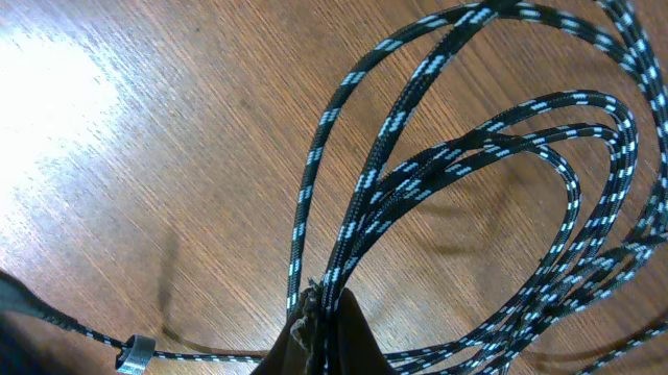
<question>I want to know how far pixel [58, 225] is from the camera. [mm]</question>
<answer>That's 208 millimetres.</answer>
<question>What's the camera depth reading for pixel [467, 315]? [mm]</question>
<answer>Roughly 201 millimetres from the viewpoint.</answer>
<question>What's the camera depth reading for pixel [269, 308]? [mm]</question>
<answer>209 millimetres.</answer>
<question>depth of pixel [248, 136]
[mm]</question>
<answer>189 millimetres or so.</answer>
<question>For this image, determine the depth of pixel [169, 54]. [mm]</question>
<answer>That's 182 millimetres.</answer>
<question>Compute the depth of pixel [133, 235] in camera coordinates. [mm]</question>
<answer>Looks like 206 millimetres.</answer>
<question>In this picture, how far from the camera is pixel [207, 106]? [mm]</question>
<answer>It's 187 millimetres away.</answer>
